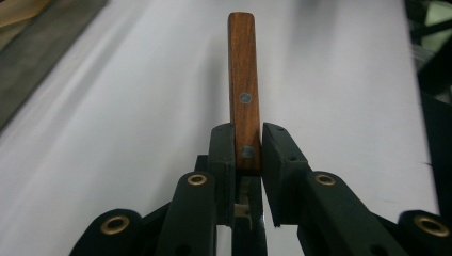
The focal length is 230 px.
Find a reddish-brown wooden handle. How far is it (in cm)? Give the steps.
Position in the image: (244, 91)
Edges: (230, 94), (257, 93)
Size in the image = √((257 - 230)² + (94 - 93)²) = 27 px
True size ≈ 1.2 cm
Depth = focal length × true size / size in the image = 230 × 1.2 / 27 = 10.2 cm
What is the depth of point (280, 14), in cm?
20.8
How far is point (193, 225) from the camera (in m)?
0.05
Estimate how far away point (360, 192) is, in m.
0.14
